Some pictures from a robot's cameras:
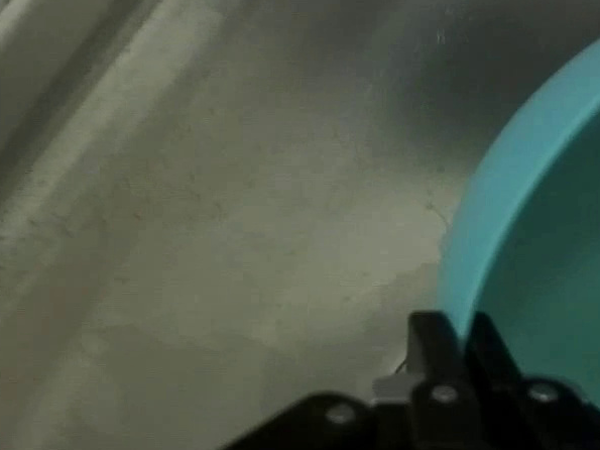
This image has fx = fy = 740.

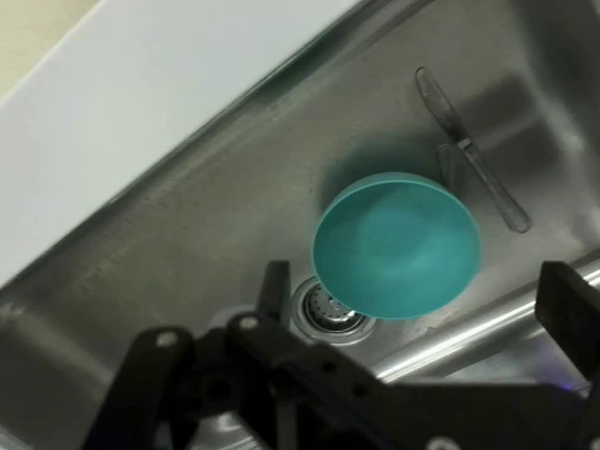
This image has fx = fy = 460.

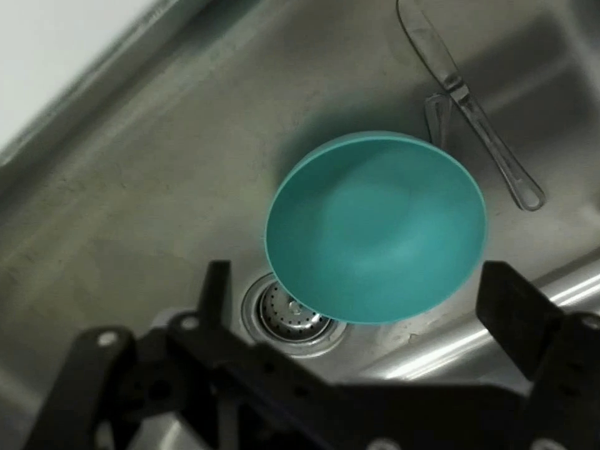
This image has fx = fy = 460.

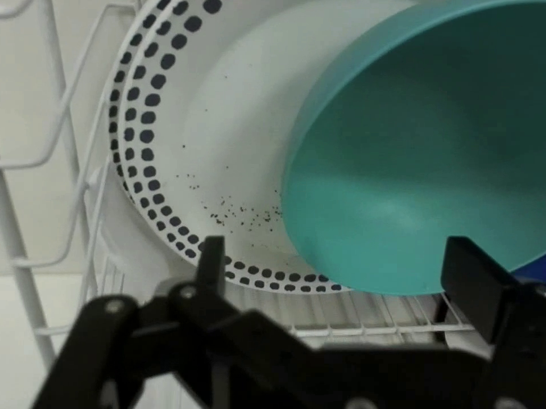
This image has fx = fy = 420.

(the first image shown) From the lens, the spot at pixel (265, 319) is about 15 inches away.
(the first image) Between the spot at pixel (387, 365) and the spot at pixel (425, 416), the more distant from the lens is the spot at pixel (387, 365).
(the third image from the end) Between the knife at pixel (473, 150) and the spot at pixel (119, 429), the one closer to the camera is the spot at pixel (119, 429).
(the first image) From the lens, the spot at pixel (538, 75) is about 13 inches away.
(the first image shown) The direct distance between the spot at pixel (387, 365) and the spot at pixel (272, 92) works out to 6 inches.
